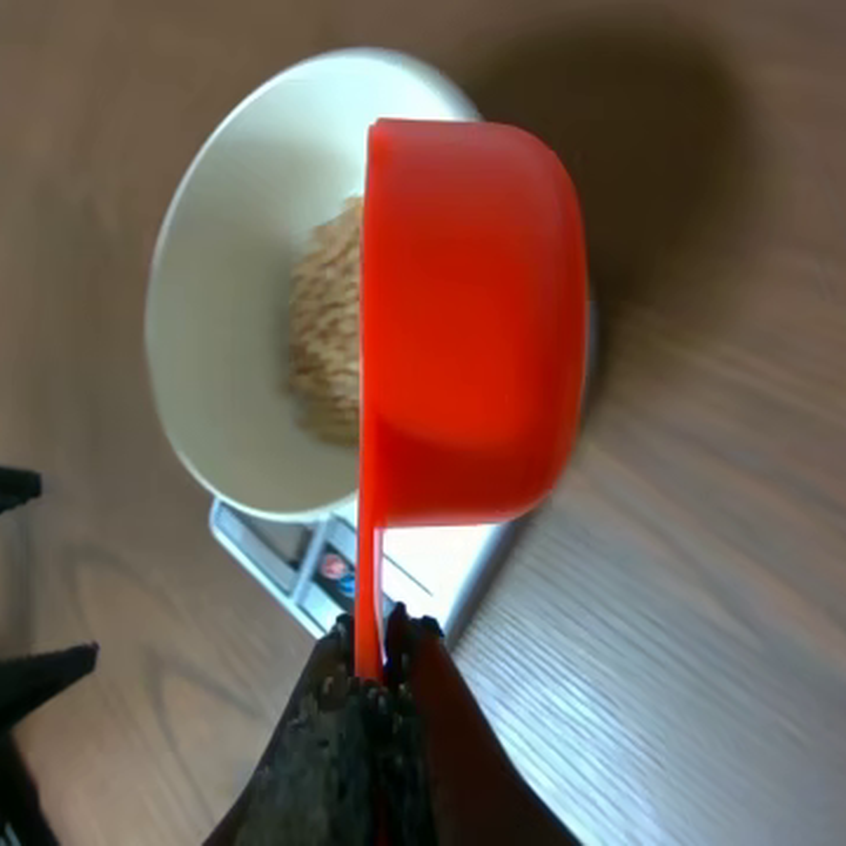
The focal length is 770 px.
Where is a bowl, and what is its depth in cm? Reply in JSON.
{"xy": [273, 177], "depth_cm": 32.6}
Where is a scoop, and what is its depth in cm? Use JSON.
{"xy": [471, 243], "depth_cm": 8.9}
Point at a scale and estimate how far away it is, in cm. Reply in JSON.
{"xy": [299, 555], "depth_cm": 37.3}
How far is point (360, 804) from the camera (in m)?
0.061
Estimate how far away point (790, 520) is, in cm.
26.1
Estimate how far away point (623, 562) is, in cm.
29.4
